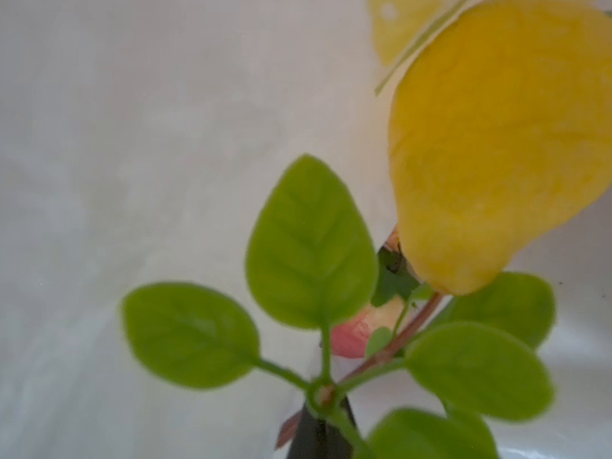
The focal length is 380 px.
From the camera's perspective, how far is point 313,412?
0.09m

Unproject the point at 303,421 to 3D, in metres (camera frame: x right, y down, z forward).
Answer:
(0.000, 0.038, 0.085)

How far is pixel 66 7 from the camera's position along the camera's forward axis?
9.11 inches

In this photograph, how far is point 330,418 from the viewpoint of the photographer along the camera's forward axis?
85mm

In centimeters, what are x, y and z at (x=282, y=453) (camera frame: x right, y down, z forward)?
(-1.3, 12.5, 24.3)

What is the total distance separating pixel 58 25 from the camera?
23.4cm

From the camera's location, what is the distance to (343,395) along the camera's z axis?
9.2 centimetres

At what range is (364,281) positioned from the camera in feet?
0.33

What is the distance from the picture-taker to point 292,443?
8.0 cm

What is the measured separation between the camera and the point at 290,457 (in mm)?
76

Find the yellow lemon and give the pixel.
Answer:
[517, 137]
